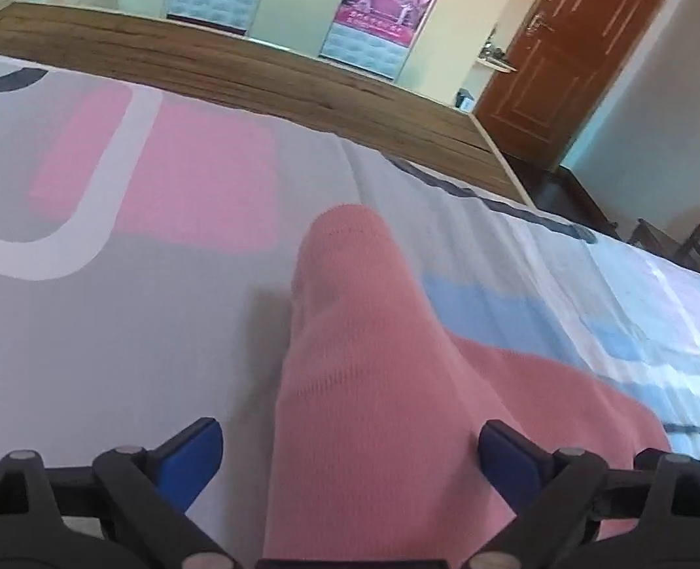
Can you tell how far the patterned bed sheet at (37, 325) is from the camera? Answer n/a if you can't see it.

approx. 182 mm

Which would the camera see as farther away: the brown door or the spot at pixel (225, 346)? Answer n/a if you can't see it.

the brown door

